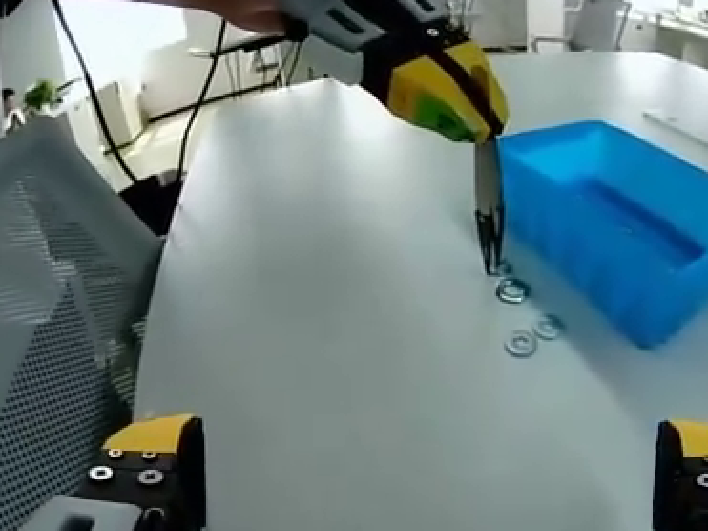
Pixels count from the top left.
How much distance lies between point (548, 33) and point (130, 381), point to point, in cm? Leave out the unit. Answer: 456.4
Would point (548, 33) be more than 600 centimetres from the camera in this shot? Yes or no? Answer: No
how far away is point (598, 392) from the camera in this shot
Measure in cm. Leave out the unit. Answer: 14.9
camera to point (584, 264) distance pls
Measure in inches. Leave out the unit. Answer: 7.4
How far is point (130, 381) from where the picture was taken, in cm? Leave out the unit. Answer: 23.0
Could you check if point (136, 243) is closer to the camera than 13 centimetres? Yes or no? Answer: No
